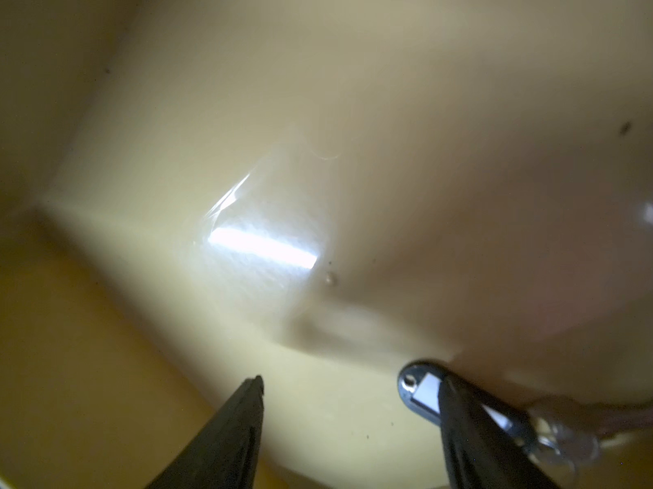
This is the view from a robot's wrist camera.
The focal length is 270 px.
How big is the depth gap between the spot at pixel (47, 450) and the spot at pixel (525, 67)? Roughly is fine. 4 centimetres.
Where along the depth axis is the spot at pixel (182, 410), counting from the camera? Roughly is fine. 13 centimetres.
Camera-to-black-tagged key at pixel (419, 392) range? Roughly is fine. 10 centimetres.
